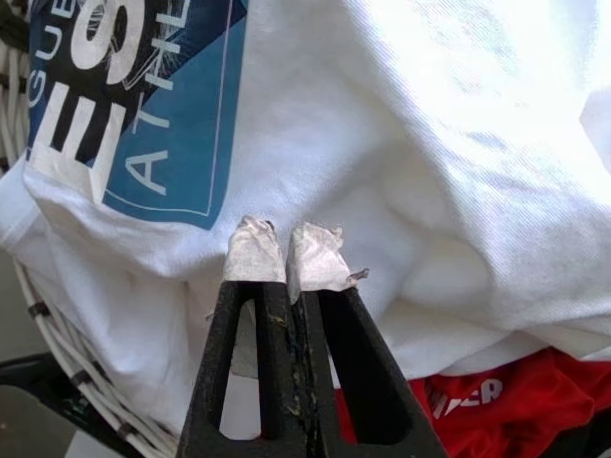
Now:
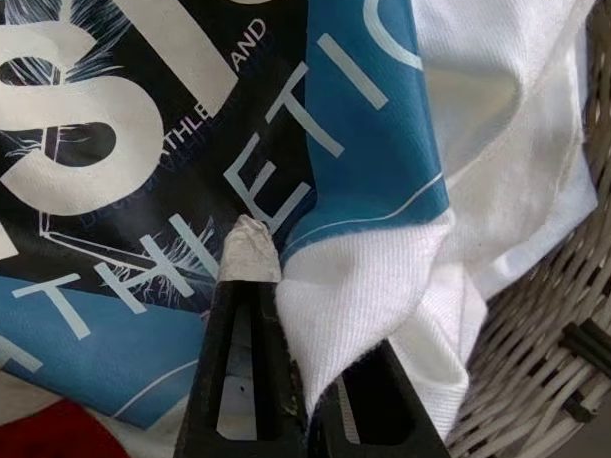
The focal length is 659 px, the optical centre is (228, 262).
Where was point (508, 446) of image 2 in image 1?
out of view
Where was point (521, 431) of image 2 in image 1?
out of view
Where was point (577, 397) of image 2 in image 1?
out of view
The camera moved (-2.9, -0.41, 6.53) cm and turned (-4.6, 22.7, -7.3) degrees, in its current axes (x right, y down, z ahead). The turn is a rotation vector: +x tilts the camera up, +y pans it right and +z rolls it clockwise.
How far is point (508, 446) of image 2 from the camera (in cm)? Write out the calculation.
Same point in image 1: out of view, so can't triangulate
Depth by eye ≈ 24.4 cm
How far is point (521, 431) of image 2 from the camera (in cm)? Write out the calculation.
Same point in image 1: out of view, so can't triangulate
Depth by eye ≈ 24.3 cm
